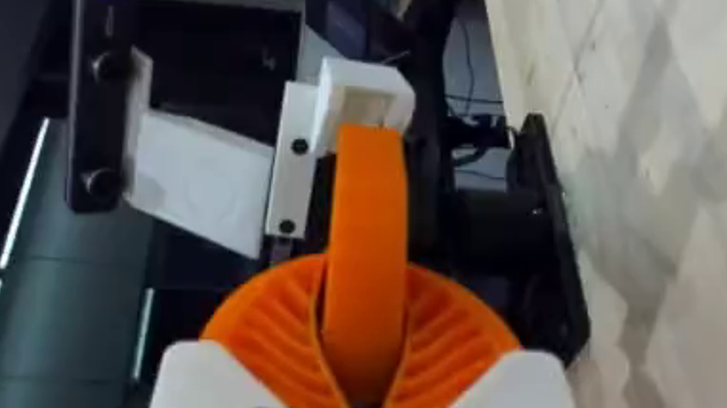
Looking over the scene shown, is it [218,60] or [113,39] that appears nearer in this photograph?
[113,39]

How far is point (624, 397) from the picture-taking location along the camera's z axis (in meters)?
0.372

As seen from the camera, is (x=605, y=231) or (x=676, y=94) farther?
(x=605, y=231)

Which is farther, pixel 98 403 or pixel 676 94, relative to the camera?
pixel 98 403

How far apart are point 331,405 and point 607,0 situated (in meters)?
0.394

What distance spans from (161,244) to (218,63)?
926 millimetres

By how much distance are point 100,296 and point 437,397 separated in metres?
3.297

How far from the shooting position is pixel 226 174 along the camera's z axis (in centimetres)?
35.5

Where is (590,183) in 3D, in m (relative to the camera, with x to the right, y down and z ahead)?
(0.141, -0.012, 0.440)

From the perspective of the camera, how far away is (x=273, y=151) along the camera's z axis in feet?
1.176

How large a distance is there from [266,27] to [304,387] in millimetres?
3604

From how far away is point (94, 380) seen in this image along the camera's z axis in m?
2.957

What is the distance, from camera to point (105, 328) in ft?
10.113

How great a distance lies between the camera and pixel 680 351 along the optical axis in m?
0.326

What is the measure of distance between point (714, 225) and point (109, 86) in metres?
0.301

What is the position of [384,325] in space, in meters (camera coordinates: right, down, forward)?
(0.004, 0.023, 0.132)

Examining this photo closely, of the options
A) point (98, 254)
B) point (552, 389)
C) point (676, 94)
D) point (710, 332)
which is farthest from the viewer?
point (98, 254)

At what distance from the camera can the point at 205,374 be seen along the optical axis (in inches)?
4.51

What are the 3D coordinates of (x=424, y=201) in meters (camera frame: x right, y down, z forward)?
(0.036, -0.002, 0.417)

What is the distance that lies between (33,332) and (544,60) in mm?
3017

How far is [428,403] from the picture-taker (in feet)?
0.381

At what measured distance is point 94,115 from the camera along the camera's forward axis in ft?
1.197

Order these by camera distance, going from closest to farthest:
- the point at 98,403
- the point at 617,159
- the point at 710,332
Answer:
the point at 710,332 → the point at 617,159 → the point at 98,403
